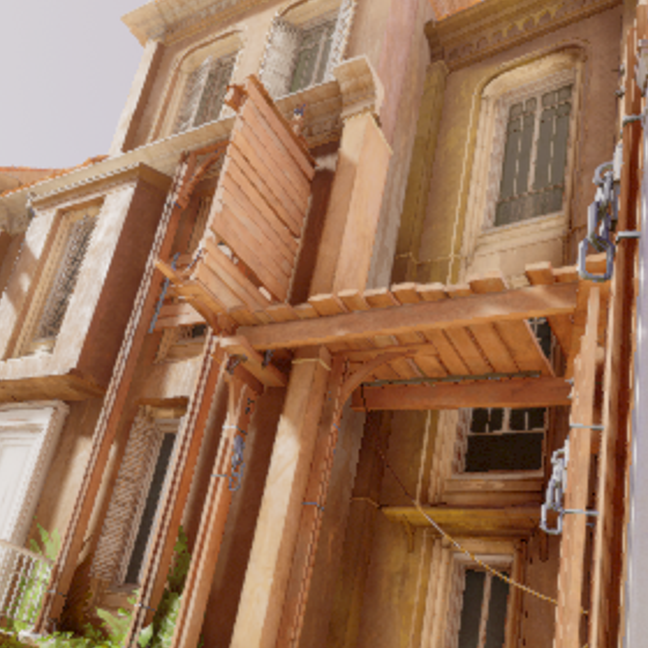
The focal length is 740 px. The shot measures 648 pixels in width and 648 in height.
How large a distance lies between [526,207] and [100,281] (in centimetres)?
654

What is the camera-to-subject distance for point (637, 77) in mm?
4515

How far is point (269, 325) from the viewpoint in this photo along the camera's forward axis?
896cm

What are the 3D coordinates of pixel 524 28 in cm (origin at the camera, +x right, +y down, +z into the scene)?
(295, -450, 1311)

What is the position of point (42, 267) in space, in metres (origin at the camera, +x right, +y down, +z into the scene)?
(-5.10, -1.02, 12.93)

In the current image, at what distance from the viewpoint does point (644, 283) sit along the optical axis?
3729 mm

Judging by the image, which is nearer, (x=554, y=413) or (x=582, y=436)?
(x=582, y=436)

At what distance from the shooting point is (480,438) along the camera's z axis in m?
10.2

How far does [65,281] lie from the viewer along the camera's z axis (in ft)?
40.6

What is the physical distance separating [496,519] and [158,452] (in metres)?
4.73

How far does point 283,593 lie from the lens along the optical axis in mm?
7908

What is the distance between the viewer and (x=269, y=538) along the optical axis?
8.05 meters

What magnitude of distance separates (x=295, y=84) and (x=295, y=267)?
4.32 metres

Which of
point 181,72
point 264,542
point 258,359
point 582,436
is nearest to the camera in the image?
point 582,436

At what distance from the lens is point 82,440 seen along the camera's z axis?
10.8m

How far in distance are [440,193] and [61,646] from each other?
28.5 ft

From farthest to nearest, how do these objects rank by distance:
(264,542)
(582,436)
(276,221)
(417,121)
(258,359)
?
1. (417,121)
2. (276,221)
3. (258,359)
4. (264,542)
5. (582,436)

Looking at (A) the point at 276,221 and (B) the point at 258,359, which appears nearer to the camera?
(B) the point at 258,359

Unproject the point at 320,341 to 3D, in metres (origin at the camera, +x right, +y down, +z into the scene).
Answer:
(-0.10, 0.23, 8.57)

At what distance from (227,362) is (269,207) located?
246 cm

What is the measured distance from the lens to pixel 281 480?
27.6ft

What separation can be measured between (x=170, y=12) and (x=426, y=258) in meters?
7.78

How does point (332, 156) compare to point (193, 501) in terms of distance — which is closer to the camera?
point (193, 501)
